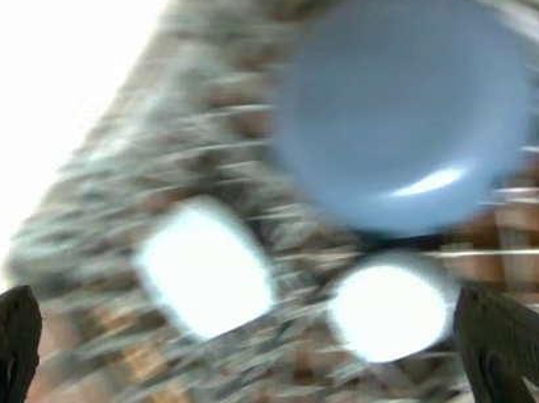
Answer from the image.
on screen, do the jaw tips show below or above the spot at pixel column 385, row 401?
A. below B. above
B.
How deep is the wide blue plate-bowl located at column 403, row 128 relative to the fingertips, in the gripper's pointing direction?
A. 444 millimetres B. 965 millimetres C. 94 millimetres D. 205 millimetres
D.
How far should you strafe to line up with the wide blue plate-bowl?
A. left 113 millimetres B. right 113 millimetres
B.
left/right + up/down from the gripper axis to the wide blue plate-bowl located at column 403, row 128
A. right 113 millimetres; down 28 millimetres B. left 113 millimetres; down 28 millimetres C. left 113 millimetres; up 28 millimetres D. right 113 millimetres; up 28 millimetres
A.
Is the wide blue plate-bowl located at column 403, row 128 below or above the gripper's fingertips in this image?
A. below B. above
B.
